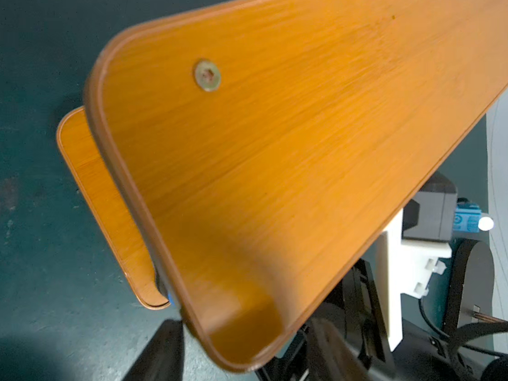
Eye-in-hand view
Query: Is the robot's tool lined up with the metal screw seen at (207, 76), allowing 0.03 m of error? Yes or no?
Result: No
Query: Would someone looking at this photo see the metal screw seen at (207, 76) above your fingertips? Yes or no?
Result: Yes
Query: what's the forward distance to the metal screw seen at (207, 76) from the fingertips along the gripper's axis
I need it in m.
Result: About 0.018 m
